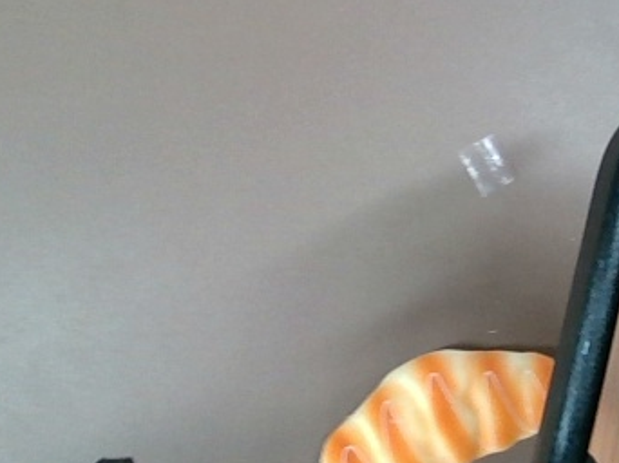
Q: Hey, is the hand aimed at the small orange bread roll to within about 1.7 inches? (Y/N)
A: N
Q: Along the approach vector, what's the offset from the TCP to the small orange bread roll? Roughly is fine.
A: around 8 inches
